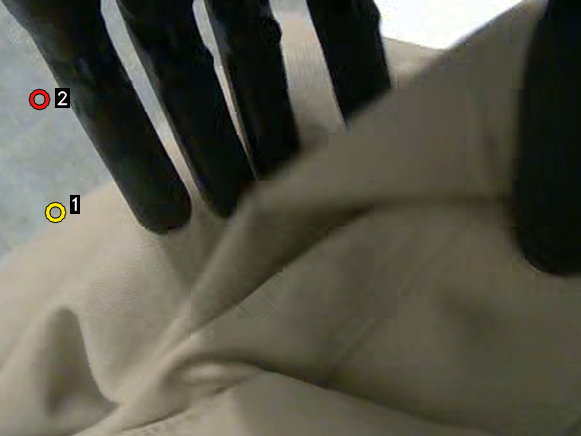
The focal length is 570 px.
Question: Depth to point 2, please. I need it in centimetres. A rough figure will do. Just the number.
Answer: 60

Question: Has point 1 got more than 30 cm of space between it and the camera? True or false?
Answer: True.

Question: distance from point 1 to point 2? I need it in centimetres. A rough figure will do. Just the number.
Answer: 12

